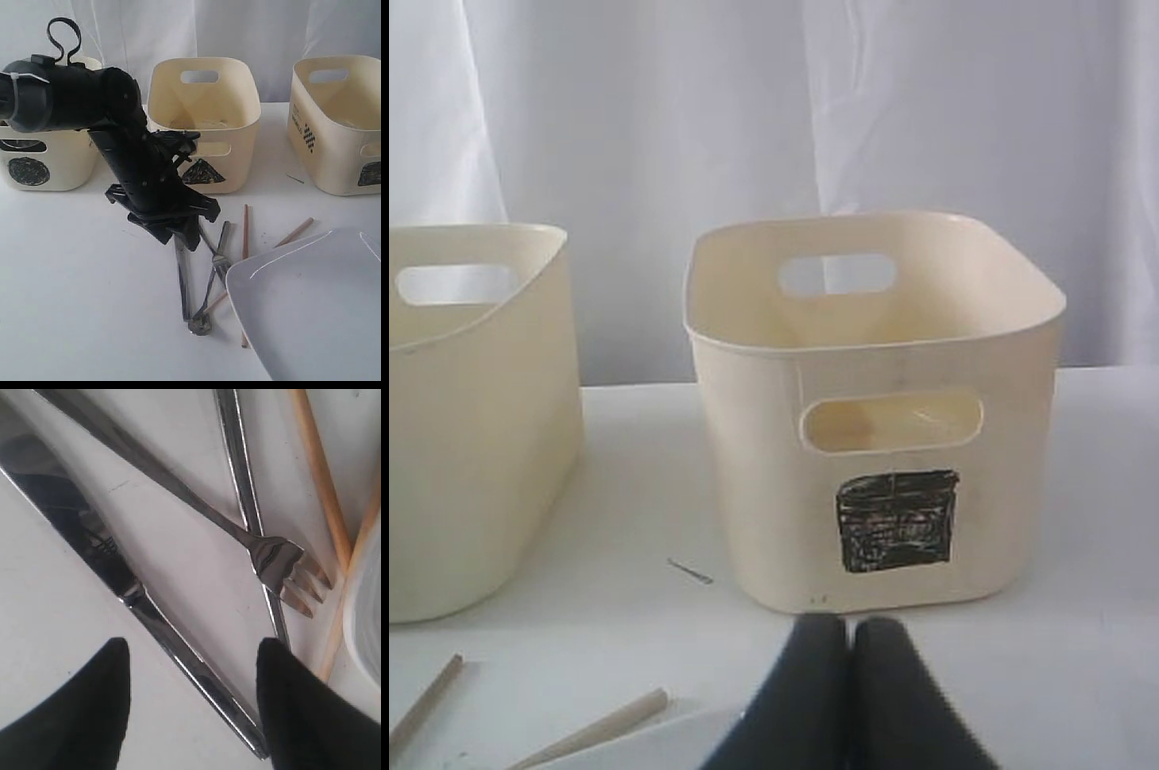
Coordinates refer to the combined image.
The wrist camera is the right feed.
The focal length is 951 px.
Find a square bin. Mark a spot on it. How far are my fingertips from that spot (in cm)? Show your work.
Where the fingertips would meet: pixel (843, 677), depth ≈ 12.0 cm
Square bin: pixel (881, 387), depth ≈ 38.1 cm
Forward = object depth - fingertip depth = 38.1 - 12.0 = 26.1 cm
Right of the fingertips ≈ 1.4 cm
Down from the fingertips ≈ -4.6 cm
Straight-line distance = √(forward² + right² + down²) = √(26.1² + 1.4² + (-4.6)²) = 26.5 cm
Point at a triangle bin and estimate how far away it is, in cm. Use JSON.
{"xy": [407, 446], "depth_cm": 42.0}
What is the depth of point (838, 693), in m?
0.09
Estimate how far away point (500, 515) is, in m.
0.48
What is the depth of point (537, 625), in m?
0.46
